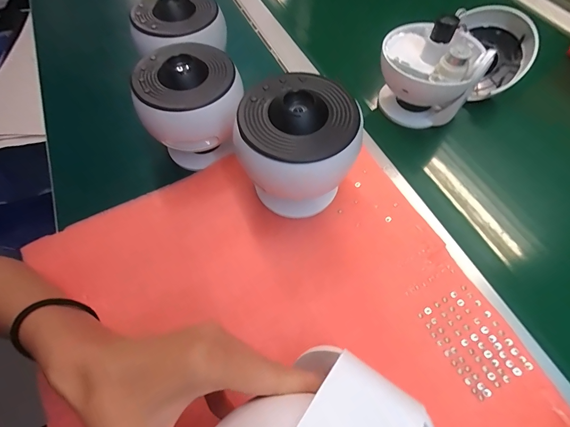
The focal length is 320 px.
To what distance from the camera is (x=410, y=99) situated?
393mm

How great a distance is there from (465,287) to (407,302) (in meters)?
0.059

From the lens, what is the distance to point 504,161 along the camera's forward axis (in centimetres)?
59.0

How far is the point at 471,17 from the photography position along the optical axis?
0.444 meters

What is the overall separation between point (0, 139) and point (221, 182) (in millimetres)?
532

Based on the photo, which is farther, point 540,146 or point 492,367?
point 540,146

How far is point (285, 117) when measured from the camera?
0.270m

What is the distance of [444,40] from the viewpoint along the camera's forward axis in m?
0.372

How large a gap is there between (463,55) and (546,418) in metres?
0.341

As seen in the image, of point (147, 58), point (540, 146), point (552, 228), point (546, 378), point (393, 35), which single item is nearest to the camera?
point (546, 378)

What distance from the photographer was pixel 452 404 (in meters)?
0.265

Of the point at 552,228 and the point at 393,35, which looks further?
the point at 552,228

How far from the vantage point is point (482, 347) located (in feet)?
0.944

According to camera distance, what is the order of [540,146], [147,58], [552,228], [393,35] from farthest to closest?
[552,228] → [540,146] → [393,35] → [147,58]

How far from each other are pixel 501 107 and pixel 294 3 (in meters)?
1.195

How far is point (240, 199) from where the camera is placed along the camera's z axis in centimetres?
36.3

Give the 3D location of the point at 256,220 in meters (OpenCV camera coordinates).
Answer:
(-0.033, 0.008, 0.353)

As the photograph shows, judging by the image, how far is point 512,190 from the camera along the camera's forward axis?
0.620 meters

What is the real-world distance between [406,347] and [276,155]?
20.0 cm

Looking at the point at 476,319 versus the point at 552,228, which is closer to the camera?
the point at 476,319

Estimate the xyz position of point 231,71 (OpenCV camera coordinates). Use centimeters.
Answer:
(-5.4, -14.2, 32.1)

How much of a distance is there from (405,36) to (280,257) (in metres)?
0.327

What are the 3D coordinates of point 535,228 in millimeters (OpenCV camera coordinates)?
(478, 29, 645)
